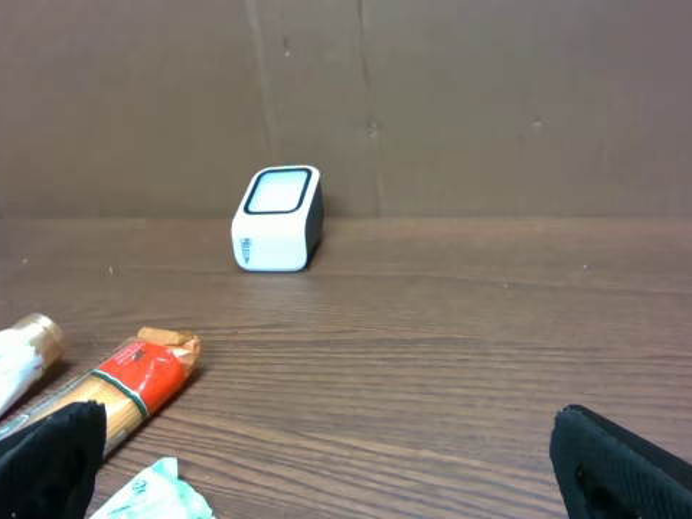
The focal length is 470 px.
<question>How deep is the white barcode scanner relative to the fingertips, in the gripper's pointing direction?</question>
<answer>415 mm.</answer>
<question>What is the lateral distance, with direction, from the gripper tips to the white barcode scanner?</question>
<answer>57 mm left.</answer>
